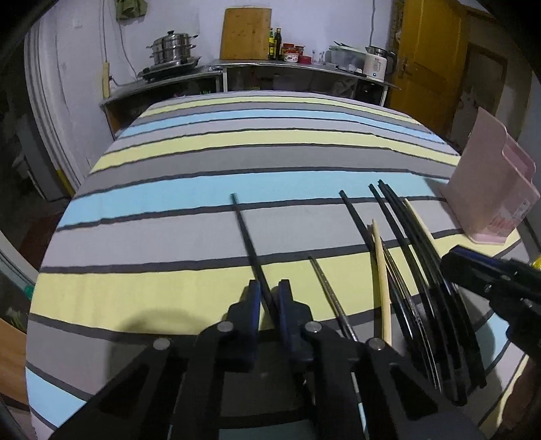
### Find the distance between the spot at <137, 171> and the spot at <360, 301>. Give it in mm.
Somewhere around 254 mm.

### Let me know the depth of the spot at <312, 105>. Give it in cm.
Approximately 36.5 cm.

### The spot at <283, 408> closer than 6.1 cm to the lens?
No

